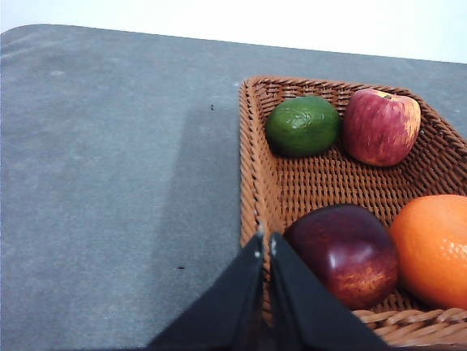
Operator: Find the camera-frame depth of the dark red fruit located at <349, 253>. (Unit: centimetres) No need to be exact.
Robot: 19 centimetres, roughly.
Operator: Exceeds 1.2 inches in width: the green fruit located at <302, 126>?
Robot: Yes.
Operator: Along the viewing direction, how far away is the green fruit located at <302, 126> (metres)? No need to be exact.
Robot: Roughly 0.33 metres.
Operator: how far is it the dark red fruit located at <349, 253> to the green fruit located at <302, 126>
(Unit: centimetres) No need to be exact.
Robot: About 16 centimetres, straight-line.
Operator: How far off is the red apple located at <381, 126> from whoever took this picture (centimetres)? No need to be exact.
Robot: Maybe 33 centimetres.
